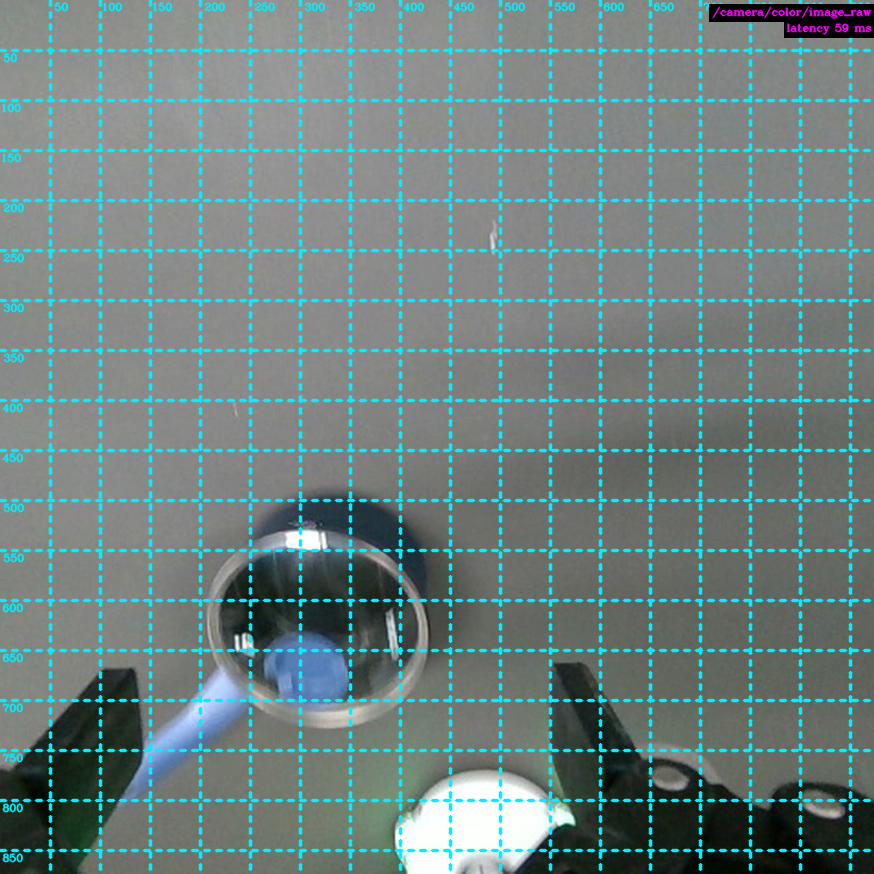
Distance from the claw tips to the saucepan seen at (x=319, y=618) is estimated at 0.381 meters.
